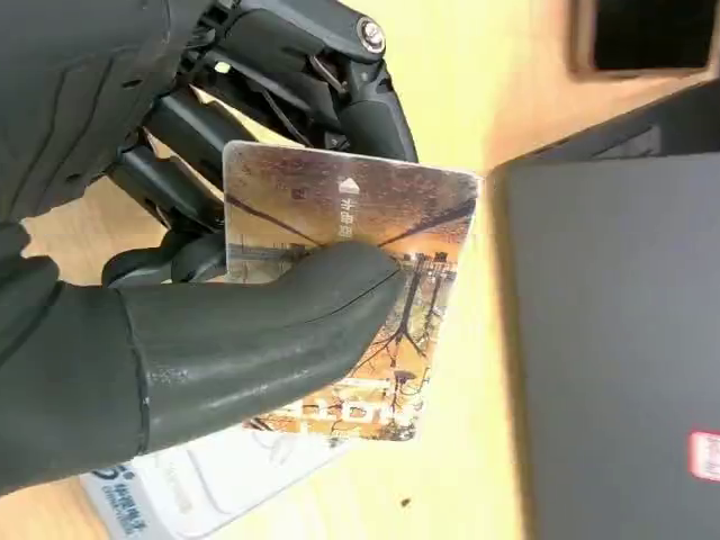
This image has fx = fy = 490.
- How far is point <713, 495> from me, looking through this camera? Measure in mm.
- 255 mm.
- How far is point <424, 439> from me, looking through this camera? Measure in mm.
- 270 mm.
- How far is point <628, 48> from me, looking through this camera? Measure in mm.
- 291 mm.
